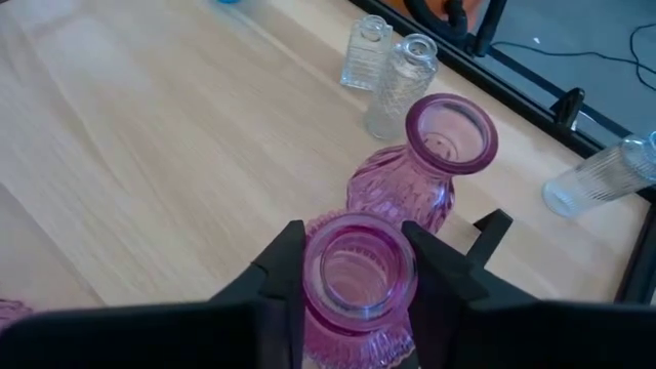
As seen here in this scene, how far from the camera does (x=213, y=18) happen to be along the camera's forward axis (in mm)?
285

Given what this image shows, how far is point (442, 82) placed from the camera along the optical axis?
0.483 metres

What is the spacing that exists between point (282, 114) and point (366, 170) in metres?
0.098

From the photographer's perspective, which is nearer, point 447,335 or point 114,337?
point 114,337

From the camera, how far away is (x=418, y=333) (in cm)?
8.2

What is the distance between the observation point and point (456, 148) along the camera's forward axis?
135 mm

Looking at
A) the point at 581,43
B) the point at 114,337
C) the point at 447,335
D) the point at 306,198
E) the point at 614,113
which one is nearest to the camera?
the point at 114,337

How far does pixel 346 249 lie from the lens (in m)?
0.094

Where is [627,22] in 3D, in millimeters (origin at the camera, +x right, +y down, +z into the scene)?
(1803, -958, 1974)

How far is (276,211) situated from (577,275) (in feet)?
1.241

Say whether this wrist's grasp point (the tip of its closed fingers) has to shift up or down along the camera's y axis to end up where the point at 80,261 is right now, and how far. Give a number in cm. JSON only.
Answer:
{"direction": "down", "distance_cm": 2.9}

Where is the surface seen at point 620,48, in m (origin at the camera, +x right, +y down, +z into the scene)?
(1.669, -0.757, 1.868)

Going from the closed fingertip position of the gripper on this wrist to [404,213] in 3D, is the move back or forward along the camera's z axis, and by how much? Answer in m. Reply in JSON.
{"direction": "forward", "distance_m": 0.061}

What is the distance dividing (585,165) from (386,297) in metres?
0.398

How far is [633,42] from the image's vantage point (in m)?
1.900

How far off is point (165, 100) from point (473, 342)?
0.255 meters

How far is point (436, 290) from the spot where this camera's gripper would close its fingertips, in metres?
0.041

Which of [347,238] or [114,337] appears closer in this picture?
[114,337]

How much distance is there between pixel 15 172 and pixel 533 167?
529 mm

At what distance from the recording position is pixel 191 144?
0.235 metres

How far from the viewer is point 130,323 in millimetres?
36

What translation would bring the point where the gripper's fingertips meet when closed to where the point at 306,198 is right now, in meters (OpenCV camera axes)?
(-0.024, -0.007, 0.118)

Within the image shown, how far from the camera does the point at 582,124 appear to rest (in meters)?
1.607

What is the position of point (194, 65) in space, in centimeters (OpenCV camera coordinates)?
(-10.6, -9.3, 26.3)

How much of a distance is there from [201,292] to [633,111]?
7.409 ft

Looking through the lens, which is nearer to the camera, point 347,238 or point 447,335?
point 447,335

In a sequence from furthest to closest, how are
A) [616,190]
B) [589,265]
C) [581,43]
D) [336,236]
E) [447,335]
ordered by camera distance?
[581,43] → [589,265] → [616,190] → [336,236] → [447,335]
